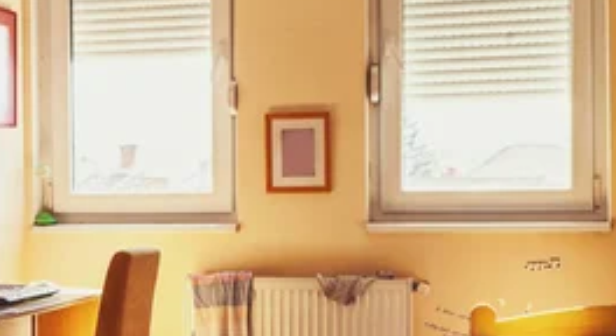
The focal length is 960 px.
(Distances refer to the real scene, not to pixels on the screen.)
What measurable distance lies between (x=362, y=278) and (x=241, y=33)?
40.5 inches

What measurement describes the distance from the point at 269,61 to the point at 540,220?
45.0 inches

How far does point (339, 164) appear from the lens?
3.50 m

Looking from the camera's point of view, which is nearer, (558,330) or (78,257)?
(558,330)

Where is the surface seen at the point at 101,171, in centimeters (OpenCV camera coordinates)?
(-81, 2, 381)

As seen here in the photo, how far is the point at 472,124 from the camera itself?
3.48m

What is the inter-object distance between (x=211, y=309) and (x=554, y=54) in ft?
4.98

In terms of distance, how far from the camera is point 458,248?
11.1 feet

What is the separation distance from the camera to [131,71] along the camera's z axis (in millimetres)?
3788

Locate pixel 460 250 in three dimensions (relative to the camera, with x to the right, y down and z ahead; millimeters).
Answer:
(541, 294, 3380)

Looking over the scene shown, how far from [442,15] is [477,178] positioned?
0.60 metres

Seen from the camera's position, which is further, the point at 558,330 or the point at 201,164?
the point at 201,164

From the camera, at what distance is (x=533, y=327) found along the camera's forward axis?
3.10 meters

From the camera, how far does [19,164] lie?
3.74 metres

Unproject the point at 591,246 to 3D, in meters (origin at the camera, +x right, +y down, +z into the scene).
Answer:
(0.98, 0.27, 3.29)

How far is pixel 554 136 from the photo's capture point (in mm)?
3416

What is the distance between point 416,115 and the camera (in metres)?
3.53

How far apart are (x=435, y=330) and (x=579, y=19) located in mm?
1202

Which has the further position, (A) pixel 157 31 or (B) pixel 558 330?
(A) pixel 157 31

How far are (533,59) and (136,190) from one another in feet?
5.17

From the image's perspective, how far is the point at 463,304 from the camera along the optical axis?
338 centimetres
